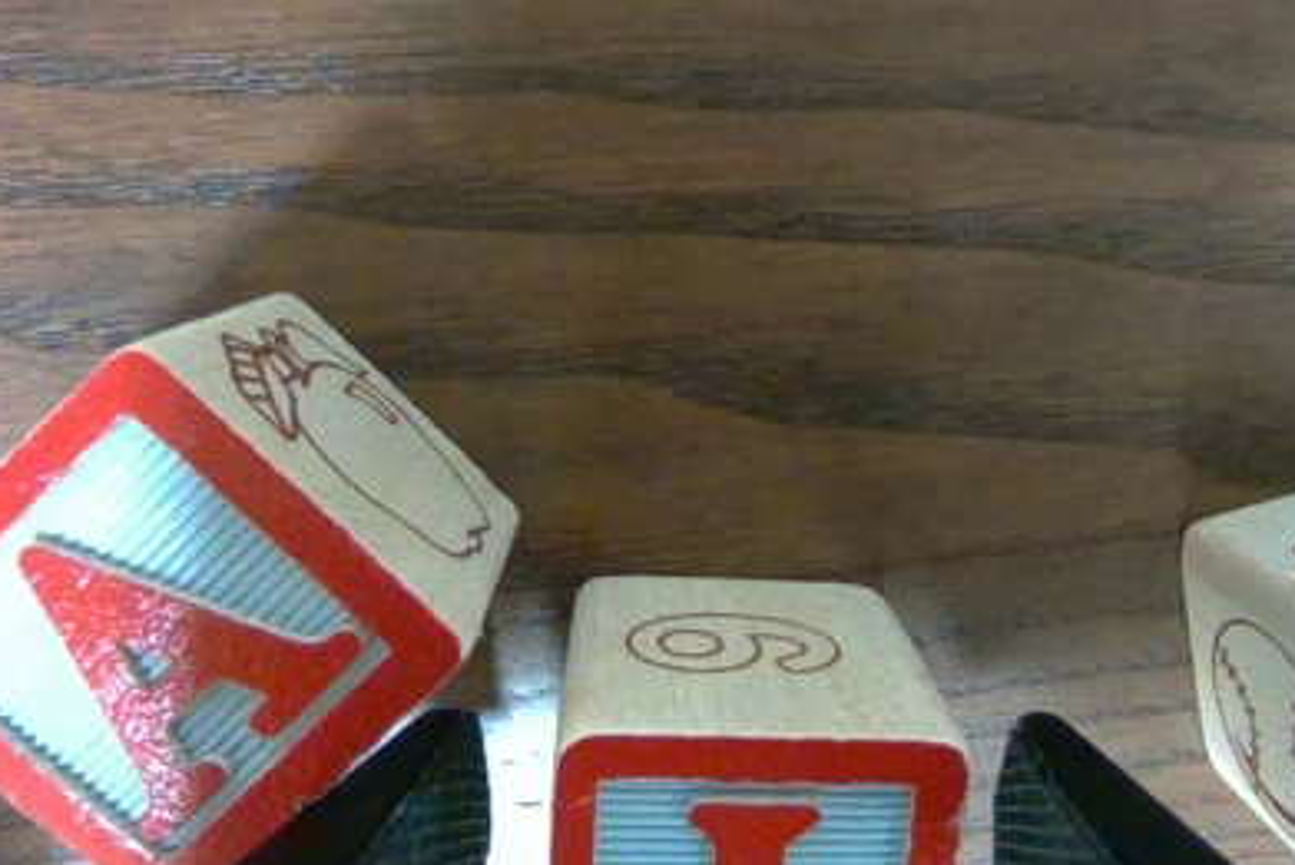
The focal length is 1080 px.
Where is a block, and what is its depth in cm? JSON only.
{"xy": [183, 604], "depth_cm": 7.0}
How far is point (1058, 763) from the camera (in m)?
0.08
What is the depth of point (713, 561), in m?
0.10
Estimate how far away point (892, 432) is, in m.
0.10
